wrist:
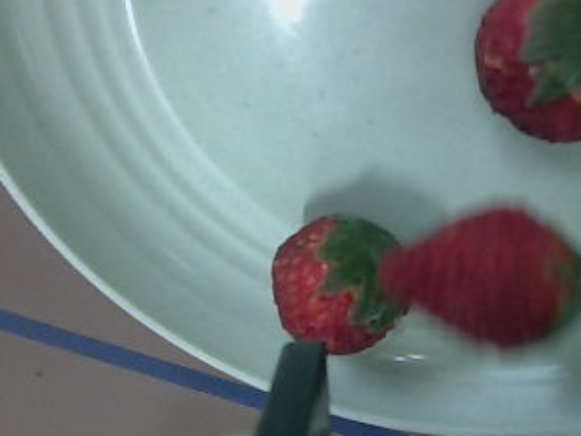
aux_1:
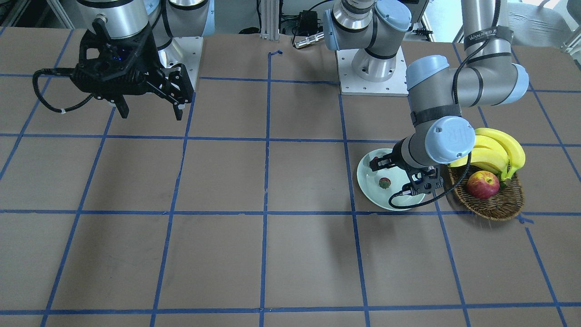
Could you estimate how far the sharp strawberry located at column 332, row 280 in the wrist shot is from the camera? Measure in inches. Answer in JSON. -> {"answer_in": 7.8}
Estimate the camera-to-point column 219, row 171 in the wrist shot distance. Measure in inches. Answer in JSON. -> {"answer_in": 8.3}
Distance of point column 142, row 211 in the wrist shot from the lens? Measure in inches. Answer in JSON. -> {"answer_in": 8.6}
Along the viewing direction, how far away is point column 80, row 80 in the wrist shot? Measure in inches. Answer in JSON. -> {"answer_in": 7.8}
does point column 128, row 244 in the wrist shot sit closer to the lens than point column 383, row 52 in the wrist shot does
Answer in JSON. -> {"answer": false}
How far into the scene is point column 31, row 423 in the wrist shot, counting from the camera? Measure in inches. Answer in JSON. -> {"answer_in": 12.6}
